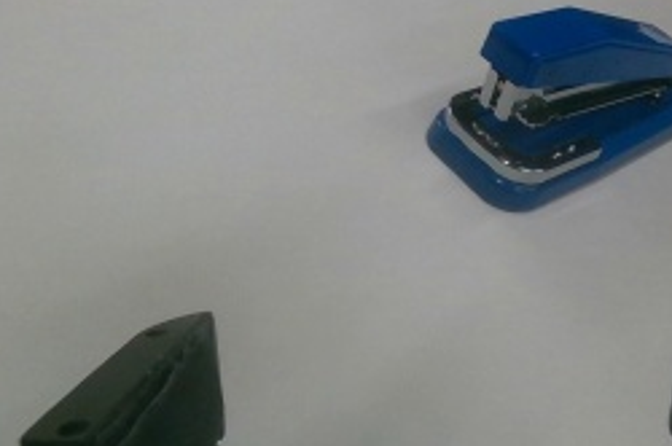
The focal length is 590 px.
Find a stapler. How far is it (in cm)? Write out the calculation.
Pixel: (581, 100)
Edges: (438, 156), (667, 37)
Size in pixels = √((667 - 438)² + (156 - 37)²) = 258 px
Real size ≈ 10.8 cm
Depth = focal length · real size / size in pixels = 590 · 10.8 / 258 = 24.7 cm
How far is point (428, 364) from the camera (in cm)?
17.7
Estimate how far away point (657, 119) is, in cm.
25.9
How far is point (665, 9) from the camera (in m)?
0.358
